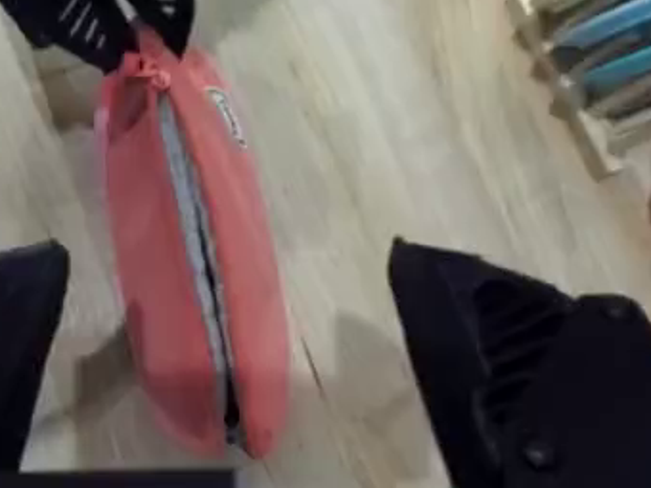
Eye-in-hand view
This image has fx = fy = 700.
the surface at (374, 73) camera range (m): 0.43
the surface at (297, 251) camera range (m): 0.41
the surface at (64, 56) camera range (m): 0.40
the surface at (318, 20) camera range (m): 0.43
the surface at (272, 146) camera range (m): 0.41
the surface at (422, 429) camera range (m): 0.41
